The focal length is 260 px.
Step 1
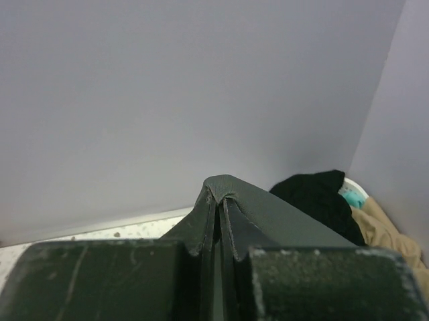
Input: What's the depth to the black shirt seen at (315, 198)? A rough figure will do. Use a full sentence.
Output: Relative to the camera, the black shirt seen at (315, 198) sits at a depth of 23 in.
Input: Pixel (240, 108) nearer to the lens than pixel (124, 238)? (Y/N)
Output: Y.
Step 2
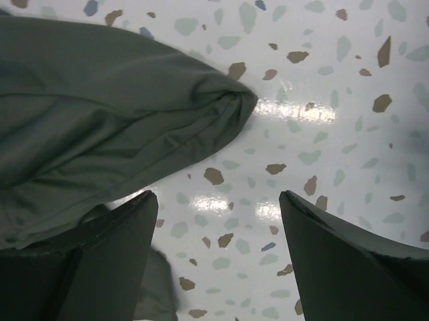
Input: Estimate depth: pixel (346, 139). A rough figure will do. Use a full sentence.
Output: Pixel (346, 139) has a depth from the camera of 10 in.
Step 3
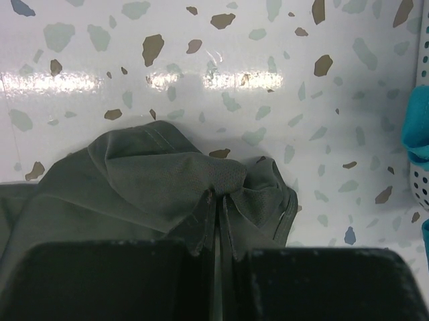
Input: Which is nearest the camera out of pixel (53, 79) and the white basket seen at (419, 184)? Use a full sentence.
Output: For pixel (53, 79) versus the white basket seen at (419, 184), closer to the camera is pixel (53, 79).
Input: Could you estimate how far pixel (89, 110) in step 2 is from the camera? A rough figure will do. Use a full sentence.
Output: Pixel (89, 110) in step 2 sits 9 in from the camera.
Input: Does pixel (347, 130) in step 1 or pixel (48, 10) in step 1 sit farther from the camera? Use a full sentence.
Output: Looking at pixel (347, 130) in step 1 and pixel (48, 10) in step 1, the one further back is pixel (347, 130) in step 1.
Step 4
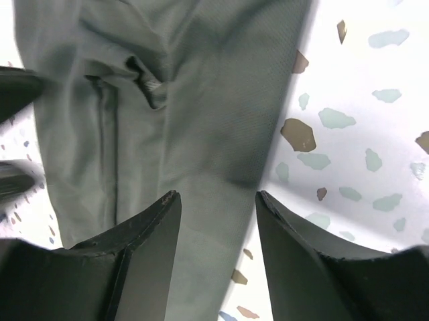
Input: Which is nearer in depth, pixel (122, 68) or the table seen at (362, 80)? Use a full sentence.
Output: In the depth comparison of pixel (122, 68) and the table seen at (362, 80), the closer one is the table seen at (362, 80).
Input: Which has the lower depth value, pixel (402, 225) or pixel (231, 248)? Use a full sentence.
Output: Weighing pixel (402, 225) against pixel (231, 248) for camera distance, the nearer is pixel (402, 225).
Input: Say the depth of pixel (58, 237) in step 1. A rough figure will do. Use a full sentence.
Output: Pixel (58, 237) in step 1 is at a depth of 30 in.
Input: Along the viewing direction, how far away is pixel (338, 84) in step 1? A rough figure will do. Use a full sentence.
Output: Looking through the camera, pixel (338, 84) in step 1 is about 20 in away.
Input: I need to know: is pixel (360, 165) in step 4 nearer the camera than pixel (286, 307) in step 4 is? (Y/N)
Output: N.
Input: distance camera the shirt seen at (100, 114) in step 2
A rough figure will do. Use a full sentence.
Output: The photo places the shirt seen at (100, 114) in step 2 at a depth of 9 in.
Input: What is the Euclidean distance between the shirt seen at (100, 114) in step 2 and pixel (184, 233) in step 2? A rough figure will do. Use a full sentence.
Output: The 3D distance between the shirt seen at (100, 114) in step 2 and pixel (184, 233) in step 2 comes to 6 in.
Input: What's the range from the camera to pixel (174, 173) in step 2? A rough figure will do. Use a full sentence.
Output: The distance from the camera to pixel (174, 173) in step 2 is 11 in.
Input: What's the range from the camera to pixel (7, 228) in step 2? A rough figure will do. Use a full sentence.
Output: Relative to the camera, pixel (7, 228) in step 2 sits at a depth of 9 in.
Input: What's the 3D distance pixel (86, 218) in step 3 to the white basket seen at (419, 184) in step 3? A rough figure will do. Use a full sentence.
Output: In the real scene, pixel (86, 218) in step 3 and the white basket seen at (419, 184) in step 3 are separated by 12 in, point to point.
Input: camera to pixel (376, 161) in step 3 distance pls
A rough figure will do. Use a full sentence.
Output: The camera's distance to pixel (376, 161) in step 3 comes out to 10 in.
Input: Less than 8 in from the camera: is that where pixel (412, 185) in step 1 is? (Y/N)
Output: N.
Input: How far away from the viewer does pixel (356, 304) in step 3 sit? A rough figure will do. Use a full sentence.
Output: The estimated depth of pixel (356, 304) in step 3 from the camera is 1 in.
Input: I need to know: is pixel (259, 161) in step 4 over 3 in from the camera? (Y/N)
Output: Y.
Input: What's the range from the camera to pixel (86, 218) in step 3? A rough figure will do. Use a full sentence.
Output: From where the picture was taken, pixel (86, 218) in step 3 is about 9 in away.
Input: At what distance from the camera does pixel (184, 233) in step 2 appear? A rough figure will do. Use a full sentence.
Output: The distance from the camera to pixel (184, 233) in step 2 is 11 in.
